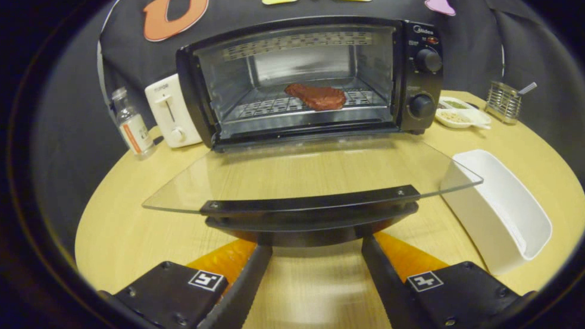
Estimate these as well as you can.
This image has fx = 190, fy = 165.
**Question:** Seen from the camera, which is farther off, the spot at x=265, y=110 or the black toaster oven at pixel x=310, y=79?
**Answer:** The black toaster oven at pixel x=310, y=79 is farther.

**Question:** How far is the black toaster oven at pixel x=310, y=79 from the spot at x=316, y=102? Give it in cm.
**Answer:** Around 19.7 cm.

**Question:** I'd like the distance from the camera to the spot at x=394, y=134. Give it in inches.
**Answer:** Estimated at 10.6 in.

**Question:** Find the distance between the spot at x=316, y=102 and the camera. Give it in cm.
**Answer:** It's roughly 26.3 cm from the lens.

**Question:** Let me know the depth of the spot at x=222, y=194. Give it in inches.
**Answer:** 9.0 in, roughly.

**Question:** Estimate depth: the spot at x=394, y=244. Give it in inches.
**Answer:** The spot at x=394, y=244 sits about 4.2 in away.

